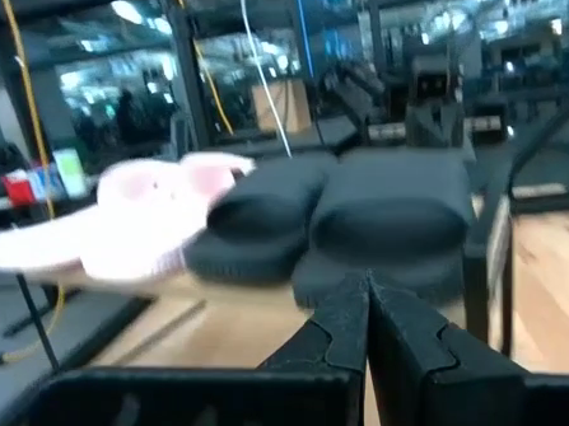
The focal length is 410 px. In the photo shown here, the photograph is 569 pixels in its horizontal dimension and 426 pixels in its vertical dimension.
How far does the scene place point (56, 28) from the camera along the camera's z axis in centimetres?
351.7

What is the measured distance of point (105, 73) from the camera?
11.637ft

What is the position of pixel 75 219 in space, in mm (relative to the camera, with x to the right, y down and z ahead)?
(-192, 6, 403)

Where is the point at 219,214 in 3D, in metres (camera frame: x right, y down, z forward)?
(-0.044, 0.001, 0.291)

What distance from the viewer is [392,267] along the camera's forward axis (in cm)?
19.7

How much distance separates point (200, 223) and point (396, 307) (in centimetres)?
26.5

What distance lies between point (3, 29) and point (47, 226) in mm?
4173

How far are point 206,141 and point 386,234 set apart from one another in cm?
111.8

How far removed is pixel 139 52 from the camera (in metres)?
3.46

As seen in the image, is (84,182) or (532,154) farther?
(84,182)

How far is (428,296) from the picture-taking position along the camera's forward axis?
0.590 ft

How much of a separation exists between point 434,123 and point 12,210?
8.628 ft

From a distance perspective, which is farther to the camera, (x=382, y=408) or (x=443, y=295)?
(x=443, y=295)

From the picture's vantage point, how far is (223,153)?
1204 millimetres

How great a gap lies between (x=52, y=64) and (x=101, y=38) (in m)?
0.48

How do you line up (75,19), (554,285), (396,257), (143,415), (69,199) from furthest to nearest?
(75,19) > (69,199) > (554,285) > (396,257) > (143,415)

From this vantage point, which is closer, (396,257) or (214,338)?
(396,257)

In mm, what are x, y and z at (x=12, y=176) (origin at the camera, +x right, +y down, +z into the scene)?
(-1492, -203, 2426)

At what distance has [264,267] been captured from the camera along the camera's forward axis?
24.8 cm

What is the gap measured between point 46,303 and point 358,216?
11.148 feet

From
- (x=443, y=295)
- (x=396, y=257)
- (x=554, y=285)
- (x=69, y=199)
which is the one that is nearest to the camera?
(x=443, y=295)

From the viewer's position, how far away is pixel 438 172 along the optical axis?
0.768ft

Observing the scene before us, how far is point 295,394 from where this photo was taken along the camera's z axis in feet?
0.11
